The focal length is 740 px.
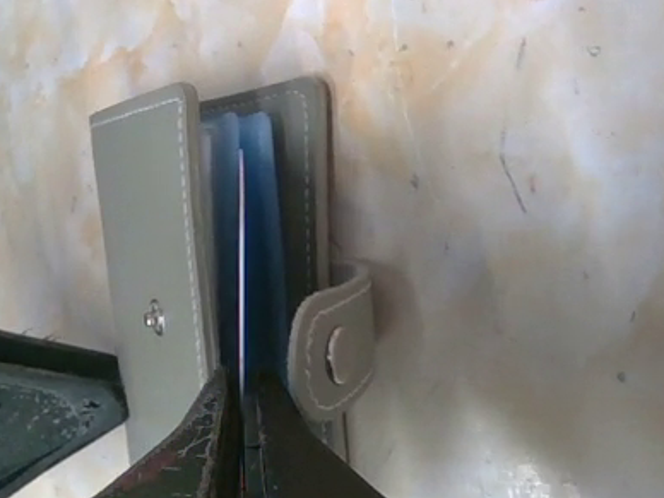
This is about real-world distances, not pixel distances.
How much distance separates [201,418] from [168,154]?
7.0 centimetres

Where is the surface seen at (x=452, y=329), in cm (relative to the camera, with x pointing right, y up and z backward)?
(2.4, -1.6, -15.1)

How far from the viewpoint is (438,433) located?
0.507ft

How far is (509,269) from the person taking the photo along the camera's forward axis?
141 millimetres

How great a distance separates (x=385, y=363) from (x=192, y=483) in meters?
0.083

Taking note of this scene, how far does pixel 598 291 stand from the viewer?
0.427ft

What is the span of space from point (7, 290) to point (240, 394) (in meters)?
0.204

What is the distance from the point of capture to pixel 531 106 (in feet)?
0.445

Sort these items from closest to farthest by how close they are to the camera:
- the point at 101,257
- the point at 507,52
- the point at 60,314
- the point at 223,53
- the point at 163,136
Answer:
the point at 507,52
the point at 163,136
the point at 223,53
the point at 101,257
the point at 60,314

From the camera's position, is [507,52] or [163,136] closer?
[507,52]

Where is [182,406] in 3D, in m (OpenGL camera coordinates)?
(-0.037, -0.038, -0.176)

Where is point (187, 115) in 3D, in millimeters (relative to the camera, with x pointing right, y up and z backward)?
(-30, 28, -153)

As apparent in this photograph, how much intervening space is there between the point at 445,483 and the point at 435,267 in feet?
0.148

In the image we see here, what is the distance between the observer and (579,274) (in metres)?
0.132

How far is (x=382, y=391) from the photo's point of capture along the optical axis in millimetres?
164

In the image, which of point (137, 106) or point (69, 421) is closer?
point (137, 106)

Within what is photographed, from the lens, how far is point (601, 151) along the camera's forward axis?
12.8cm

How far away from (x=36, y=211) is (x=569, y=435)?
21.0cm

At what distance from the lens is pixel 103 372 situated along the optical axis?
0.217 meters

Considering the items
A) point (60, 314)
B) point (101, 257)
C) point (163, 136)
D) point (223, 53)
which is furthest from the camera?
point (60, 314)

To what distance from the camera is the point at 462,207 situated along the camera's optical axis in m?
0.147

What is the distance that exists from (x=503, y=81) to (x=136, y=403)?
0.126 m

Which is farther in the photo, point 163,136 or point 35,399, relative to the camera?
point 35,399
